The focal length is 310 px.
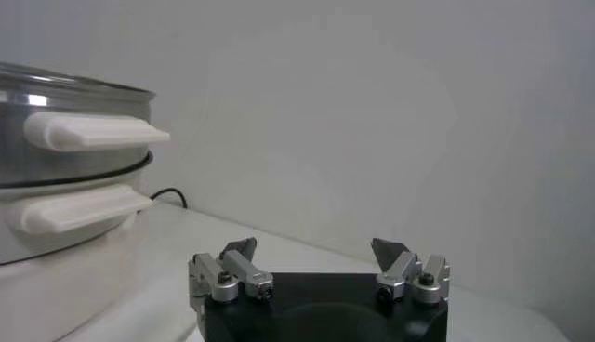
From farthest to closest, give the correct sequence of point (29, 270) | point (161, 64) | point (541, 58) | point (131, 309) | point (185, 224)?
point (161, 64) → point (185, 224) → point (541, 58) → point (131, 309) → point (29, 270)

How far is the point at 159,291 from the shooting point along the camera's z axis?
1.159 ft

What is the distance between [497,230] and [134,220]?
49.6 centimetres

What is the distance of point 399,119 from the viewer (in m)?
0.471

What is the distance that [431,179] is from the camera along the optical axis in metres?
0.470

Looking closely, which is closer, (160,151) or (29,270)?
(29,270)

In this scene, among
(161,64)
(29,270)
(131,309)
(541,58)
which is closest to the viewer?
(29,270)

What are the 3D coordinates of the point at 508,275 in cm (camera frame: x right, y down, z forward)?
(31.6, 15.7, 46.0)

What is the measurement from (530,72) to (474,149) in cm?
12.3

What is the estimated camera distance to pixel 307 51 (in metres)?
0.505

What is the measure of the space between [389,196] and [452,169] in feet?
0.336

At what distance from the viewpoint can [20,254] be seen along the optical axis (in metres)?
0.217

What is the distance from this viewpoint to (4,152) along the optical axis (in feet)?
0.624

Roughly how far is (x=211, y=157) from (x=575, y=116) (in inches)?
22.44

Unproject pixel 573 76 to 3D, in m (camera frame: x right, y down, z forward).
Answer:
(0.360, -0.127, 0.400)

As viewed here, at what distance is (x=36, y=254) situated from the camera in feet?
0.741

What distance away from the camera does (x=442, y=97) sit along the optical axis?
0.449 m

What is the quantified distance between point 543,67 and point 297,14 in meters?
0.366

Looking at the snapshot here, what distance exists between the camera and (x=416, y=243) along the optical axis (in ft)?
1.614

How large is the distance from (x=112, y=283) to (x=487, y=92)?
1.715 ft

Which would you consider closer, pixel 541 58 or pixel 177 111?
pixel 541 58

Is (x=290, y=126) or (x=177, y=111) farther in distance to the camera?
(x=177, y=111)

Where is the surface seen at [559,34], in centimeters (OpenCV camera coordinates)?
(34.0, -18.1, 39.8)
